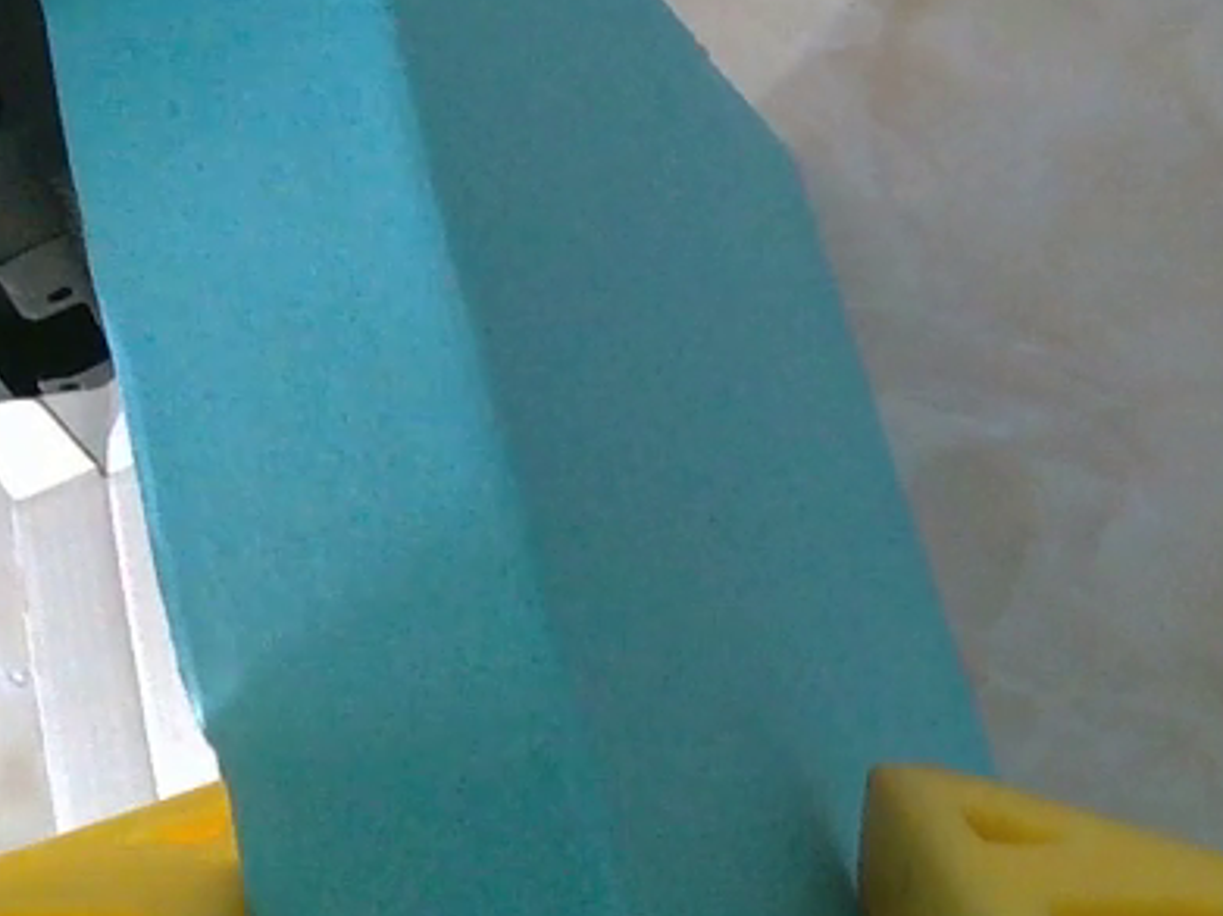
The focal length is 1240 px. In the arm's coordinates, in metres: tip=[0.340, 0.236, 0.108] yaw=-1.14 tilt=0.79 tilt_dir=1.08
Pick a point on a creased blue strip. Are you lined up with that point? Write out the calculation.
Creased blue strip: at (439, 382)
Spot straight below the gripper: (603, 828)
Gap right in the picture ≈ 0.007 m, ignoring height (the point only appears left of the landing spot because of the viewpoint)
Gap up in the picture ≈ 0.030 m
Picture right, in the arm's axes = (cos(yaw), sin(yaw)) = (cos(-1.14), sin(-1.14)) = (0.418, -0.909)
Picture up, in the arm's axes = (-sin(yaw), cos(yaw)) = (0.909, 0.418)
Move = gap right × picture right + gap up × picture up = 0.007 × (0.418, -0.909) + 0.030 × (0.909, 0.418) = (0.030, 0.006) m
New position = tip + move = (0.340, 0.236) + (0.030, 0.006) = (0.370, 0.242) m
Length of the move = √(0.030² + 0.006²) = 0.031 m
Lined up (within 0.02 m)? 0.031 ≥ 0.02, so no
